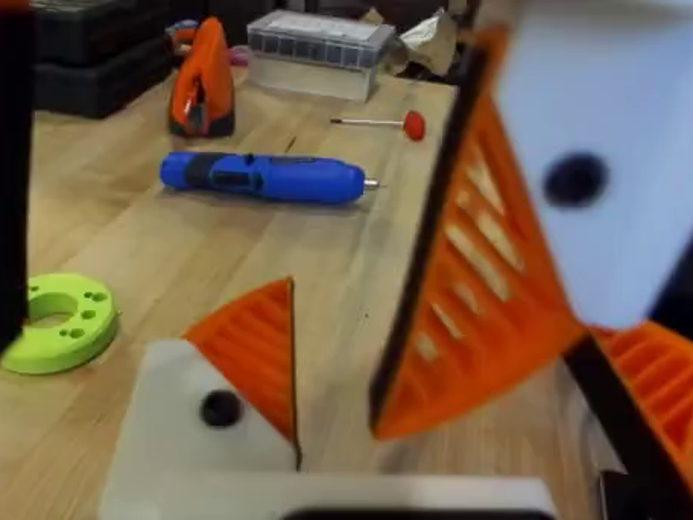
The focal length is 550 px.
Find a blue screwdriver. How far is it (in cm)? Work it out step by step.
Position in the image: (294, 180)
Edges: (160, 172), (378, 184)
Span in pixels = √((378 − 160)² + (184 − 172)²) = 218 px
Real span ≈ 23.2 cm
Depth = focal length × real span ÷ span in pixels = 550 × 23.2 ÷ 218 = 58.5 cm
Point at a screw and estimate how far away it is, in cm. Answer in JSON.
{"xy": [221, 411], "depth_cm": 11.1}
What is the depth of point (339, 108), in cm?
79.3
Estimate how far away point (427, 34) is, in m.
1.399
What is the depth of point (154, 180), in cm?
58.7
